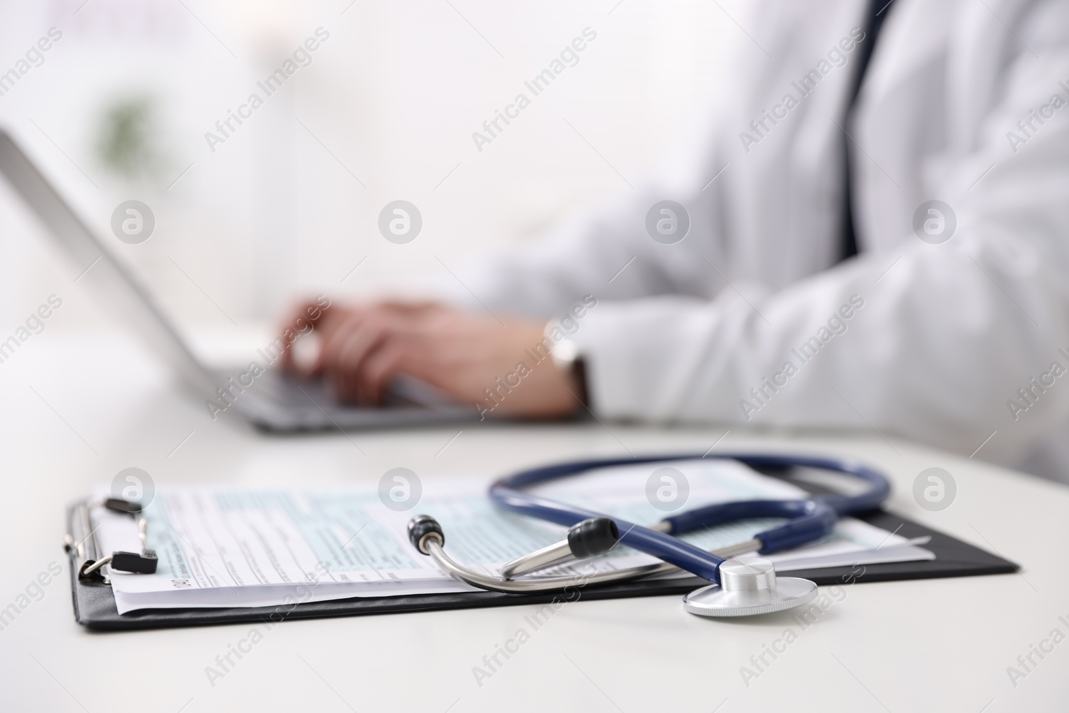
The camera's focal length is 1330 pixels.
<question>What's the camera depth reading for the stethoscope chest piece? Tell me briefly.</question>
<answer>Roughly 41.6 centimetres.</answer>
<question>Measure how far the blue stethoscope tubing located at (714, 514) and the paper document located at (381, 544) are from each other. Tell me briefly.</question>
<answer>12.8 centimetres</answer>
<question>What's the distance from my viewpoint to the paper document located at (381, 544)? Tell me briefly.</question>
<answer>Approximately 48.2 centimetres.</answer>
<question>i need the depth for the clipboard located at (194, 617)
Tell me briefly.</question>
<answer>40.7 centimetres from the camera.</answer>
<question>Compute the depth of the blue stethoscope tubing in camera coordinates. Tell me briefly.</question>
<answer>50.9 centimetres or so.</answer>
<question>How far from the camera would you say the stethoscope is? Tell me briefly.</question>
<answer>Somewhere near 44.3 centimetres.</answer>
